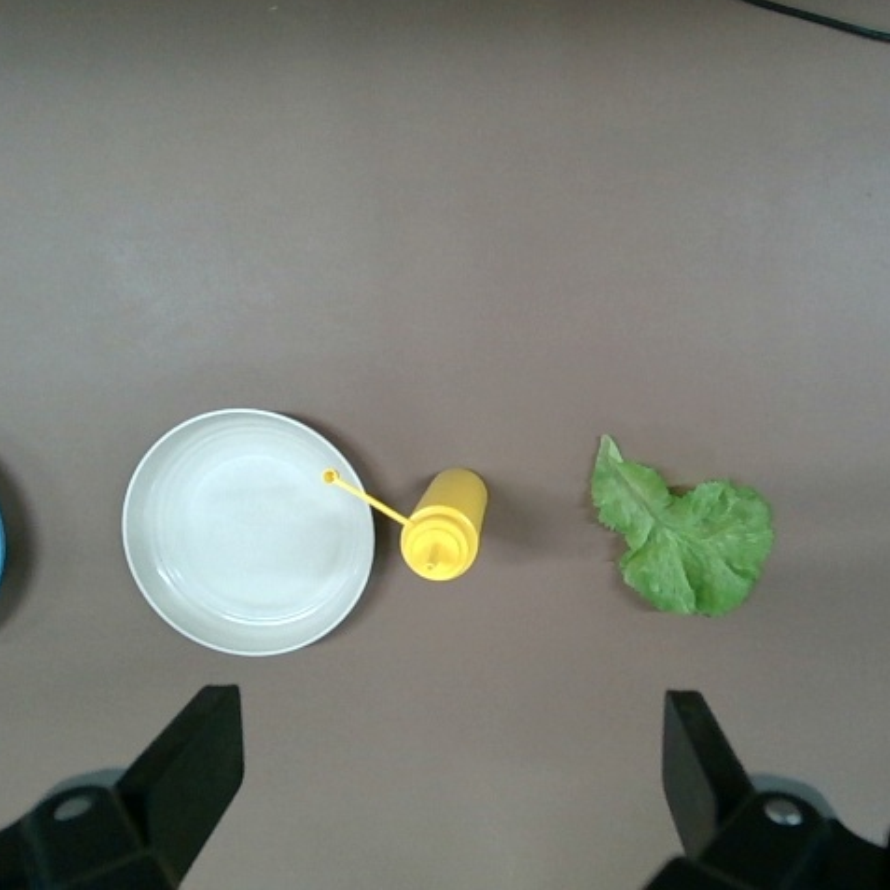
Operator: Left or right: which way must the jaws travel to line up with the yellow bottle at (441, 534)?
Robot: That's left.
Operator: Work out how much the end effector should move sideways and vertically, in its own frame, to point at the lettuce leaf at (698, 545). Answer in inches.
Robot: You'd move 6.5 in right and 2.6 in down.
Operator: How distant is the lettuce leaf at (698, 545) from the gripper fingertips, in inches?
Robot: Something like 17.1 in.
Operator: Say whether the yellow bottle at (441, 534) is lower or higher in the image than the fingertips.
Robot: In the image, the yellow bottle at (441, 534) appears higher than the fingertips.
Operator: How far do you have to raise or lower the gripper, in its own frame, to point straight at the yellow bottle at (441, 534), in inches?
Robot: It's 1.0 in down in the gripper's frame.
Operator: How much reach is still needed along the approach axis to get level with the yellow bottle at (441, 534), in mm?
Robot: 265 mm or so.
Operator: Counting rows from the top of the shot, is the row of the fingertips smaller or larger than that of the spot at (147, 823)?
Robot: The row number is smaller for the fingertips.
